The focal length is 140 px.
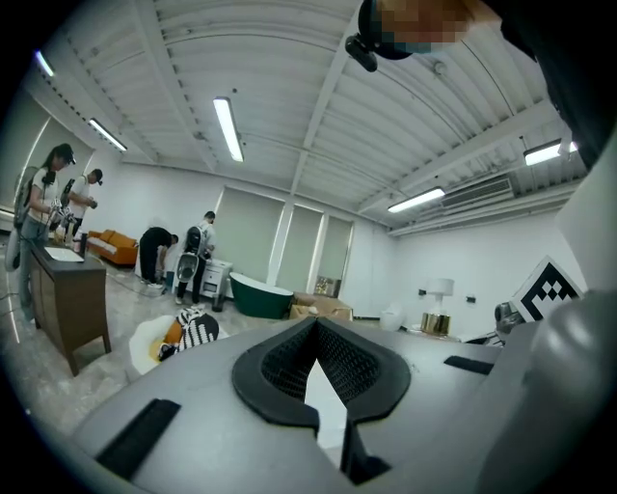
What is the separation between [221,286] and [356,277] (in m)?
2.99

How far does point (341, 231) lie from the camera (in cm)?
361.9

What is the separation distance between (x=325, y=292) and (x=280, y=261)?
1.32 meters

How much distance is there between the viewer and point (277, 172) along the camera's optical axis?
2752 millimetres

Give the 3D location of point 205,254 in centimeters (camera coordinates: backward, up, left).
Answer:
(-198.2, -12.1, 165.2)

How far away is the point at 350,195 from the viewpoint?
305.6cm

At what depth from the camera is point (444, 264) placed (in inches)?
93.78

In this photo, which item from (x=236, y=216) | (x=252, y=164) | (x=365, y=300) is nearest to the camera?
(x=252, y=164)

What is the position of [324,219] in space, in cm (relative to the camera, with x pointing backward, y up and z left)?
(-350.8, 65.8, -30.4)

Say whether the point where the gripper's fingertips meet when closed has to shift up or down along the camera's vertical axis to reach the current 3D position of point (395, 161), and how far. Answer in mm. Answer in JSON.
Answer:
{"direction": "up", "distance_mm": 1295}

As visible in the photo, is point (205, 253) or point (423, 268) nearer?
point (205, 253)

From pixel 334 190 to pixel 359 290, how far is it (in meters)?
2.49

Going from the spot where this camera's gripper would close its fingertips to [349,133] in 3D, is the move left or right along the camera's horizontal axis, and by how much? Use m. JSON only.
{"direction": "right", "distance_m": 0.470}

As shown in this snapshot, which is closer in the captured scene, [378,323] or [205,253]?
[205,253]

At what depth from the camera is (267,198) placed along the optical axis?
10.644 ft

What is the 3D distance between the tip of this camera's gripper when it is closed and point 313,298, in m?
2.66

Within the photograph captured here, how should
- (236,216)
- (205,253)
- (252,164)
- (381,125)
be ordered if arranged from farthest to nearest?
1. (236,216)
2. (252,164)
3. (205,253)
4. (381,125)

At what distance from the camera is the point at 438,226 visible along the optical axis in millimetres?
2480

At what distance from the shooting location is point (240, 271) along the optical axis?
2.95m

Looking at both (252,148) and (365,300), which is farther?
(365,300)

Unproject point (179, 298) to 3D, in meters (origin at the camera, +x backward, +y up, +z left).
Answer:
(-1.844, -0.861, 2.177)

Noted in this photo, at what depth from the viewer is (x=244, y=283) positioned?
2.46m

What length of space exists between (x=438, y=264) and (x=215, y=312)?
436.1 centimetres

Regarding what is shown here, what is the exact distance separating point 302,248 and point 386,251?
2339mm

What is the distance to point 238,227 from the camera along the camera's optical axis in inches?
119.20

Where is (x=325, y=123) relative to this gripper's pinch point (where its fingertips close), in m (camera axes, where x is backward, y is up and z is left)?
(-1.366, 1.573, -0.157)

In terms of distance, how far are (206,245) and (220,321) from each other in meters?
1.18
